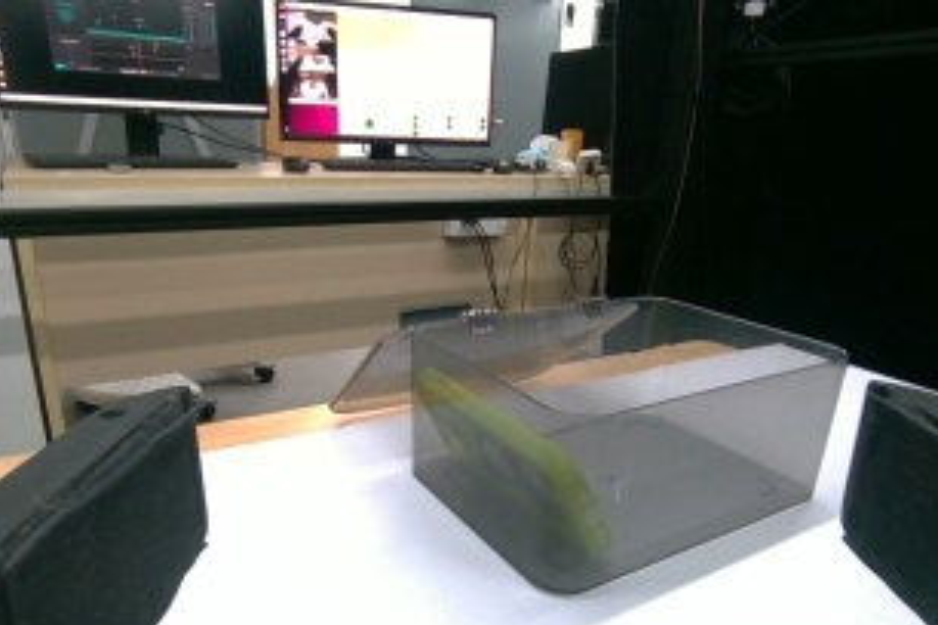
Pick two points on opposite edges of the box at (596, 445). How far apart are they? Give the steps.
True size ≈ 25.4 cm
Opposite edges: (415, 456), (826, 433)
Size in pixels = sqrt((826 - 415)^2 + (456 - 433)^2) = 412 px
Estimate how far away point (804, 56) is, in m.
1.35
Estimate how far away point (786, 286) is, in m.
1.58
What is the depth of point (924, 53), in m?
1.15
